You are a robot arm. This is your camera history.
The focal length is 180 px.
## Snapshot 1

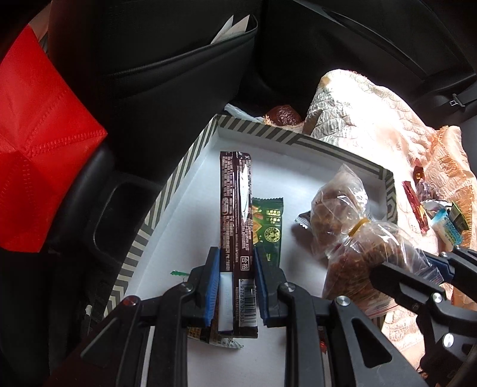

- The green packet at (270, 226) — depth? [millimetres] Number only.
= 159
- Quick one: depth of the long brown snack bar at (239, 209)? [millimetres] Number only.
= 128
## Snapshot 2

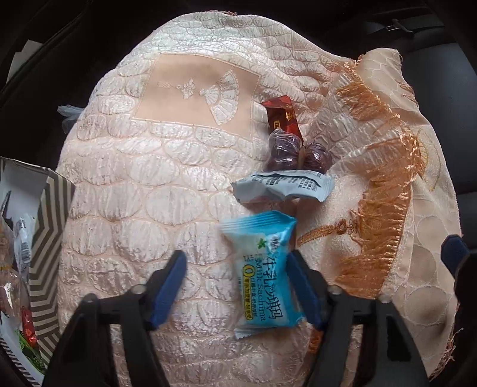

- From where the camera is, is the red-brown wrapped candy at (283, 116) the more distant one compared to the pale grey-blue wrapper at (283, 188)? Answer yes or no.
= Yes
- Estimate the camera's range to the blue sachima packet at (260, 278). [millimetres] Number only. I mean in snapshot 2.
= 101
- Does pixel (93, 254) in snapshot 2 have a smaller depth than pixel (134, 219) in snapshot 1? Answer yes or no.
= Yes
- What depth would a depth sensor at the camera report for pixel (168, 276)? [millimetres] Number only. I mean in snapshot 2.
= 84
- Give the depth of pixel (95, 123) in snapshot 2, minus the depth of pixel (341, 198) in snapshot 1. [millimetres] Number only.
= 20
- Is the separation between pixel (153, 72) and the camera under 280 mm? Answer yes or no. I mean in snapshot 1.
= Yes
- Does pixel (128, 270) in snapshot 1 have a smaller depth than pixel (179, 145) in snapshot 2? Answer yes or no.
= Yes
